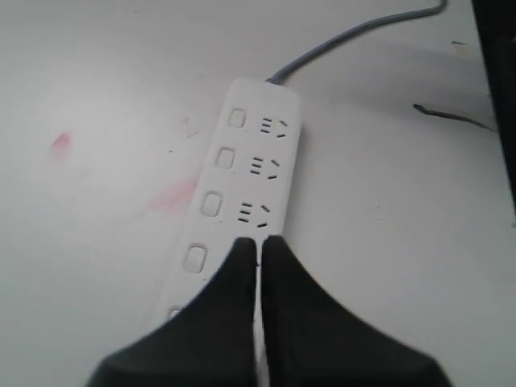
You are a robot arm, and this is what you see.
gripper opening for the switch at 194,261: 1.2 cm
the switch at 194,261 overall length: 1.8 cm
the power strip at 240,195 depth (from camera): 28.8 cm
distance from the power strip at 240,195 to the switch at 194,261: 5.9 cm
